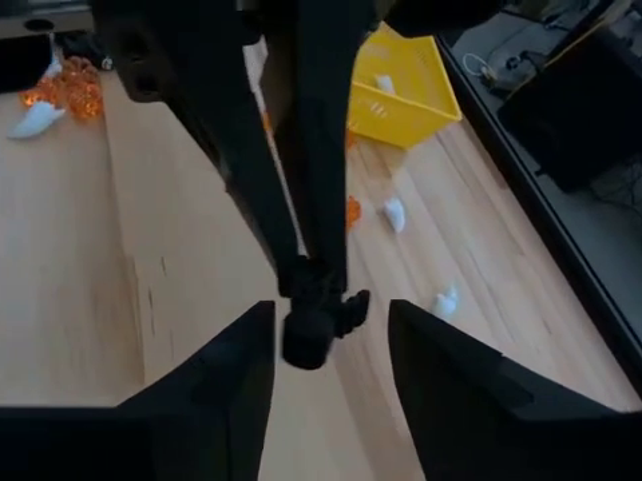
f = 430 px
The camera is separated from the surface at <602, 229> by 90 in.
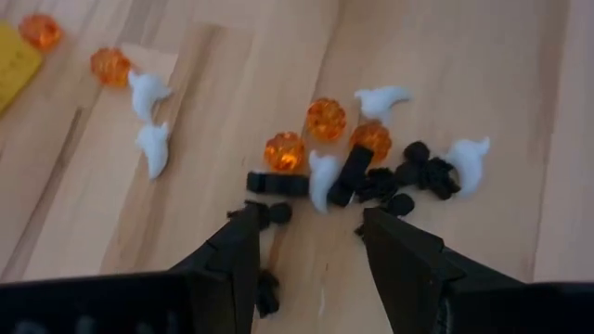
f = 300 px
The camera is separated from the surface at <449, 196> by 6 in.
